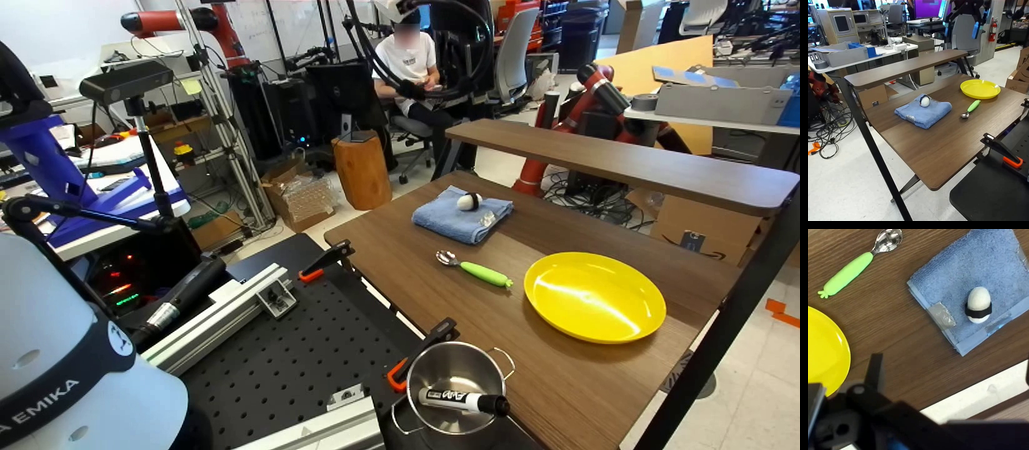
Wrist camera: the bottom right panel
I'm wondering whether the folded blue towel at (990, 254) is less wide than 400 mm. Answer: Yes.
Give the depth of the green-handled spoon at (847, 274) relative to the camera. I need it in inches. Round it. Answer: 15 in.
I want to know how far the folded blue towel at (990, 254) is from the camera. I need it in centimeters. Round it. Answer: 40 cm.
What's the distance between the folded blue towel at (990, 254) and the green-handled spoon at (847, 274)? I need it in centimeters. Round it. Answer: 21 cm.
